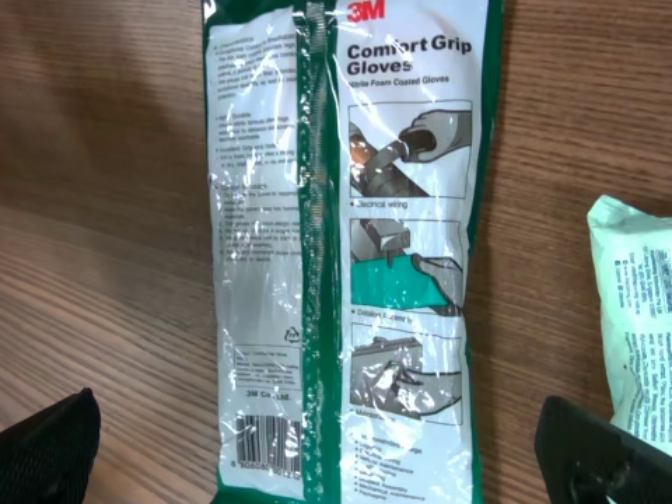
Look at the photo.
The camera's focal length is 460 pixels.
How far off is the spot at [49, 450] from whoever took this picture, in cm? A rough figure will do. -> The depth is 8 cm.
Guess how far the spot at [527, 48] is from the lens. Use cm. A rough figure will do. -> Looks like 18 cm.
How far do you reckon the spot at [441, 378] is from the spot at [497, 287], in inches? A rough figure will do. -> roughly 2 in
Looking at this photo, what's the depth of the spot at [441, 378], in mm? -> About 191 mm.
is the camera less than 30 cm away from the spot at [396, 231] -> yes
